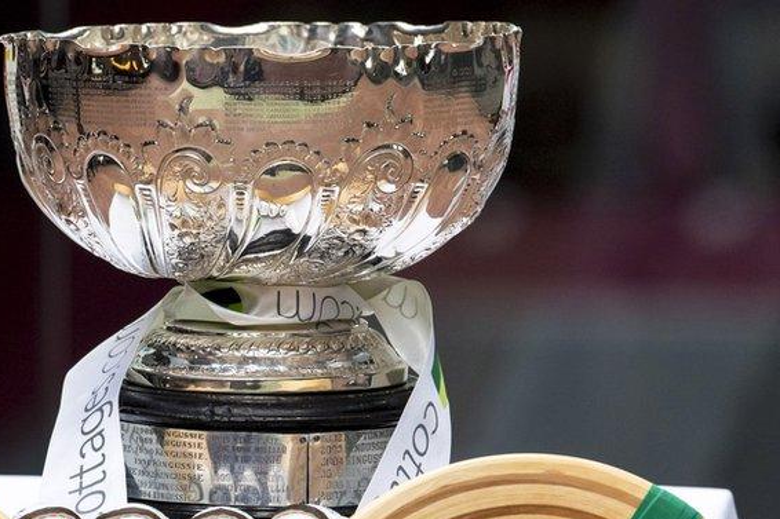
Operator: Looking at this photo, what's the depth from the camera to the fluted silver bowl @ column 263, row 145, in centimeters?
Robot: roughly 187.1 centimeters
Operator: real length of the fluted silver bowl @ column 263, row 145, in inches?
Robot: roughly 13.4 inches
